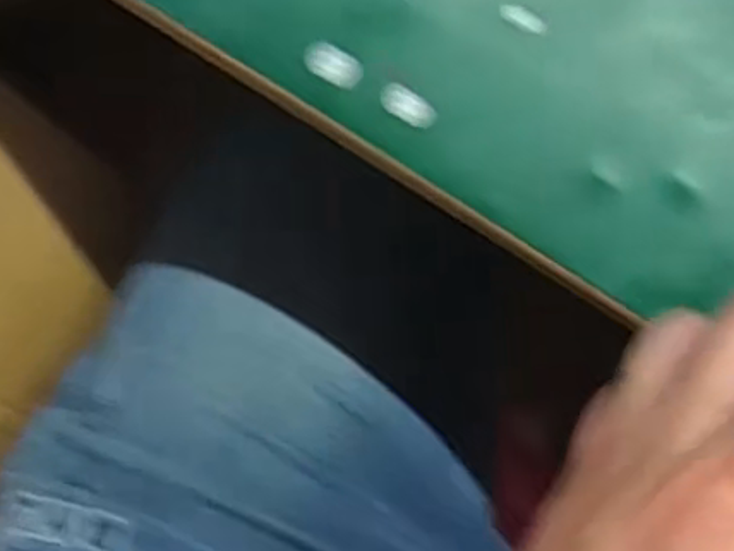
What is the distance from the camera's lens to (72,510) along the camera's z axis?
40.7 centimetres

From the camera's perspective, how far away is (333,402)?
16.76 inches

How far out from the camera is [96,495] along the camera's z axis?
16.12 inches

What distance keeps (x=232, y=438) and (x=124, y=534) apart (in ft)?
0.197

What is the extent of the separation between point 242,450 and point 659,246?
0.199 metres

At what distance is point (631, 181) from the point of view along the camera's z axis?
30.2cm

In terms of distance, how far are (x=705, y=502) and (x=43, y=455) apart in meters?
0.319

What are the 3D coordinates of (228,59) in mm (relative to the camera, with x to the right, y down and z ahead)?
(-44, -68, 295)

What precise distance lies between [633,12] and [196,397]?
238mm

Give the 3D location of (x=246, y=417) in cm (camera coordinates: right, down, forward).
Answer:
(-5.4, 6.2, 41.7)

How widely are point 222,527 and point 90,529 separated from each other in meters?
0.057

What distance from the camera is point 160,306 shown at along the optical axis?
1.442 feet

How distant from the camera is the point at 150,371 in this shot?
0.427 m

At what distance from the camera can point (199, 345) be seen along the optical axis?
1.397ft

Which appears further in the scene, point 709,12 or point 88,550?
point 88,550

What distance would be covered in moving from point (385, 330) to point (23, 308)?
18.5 cm

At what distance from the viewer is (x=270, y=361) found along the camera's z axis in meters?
0.427

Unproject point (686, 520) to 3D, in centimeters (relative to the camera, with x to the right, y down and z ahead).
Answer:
(5.9, 4.6, 18.9)

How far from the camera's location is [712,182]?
0.996 feet
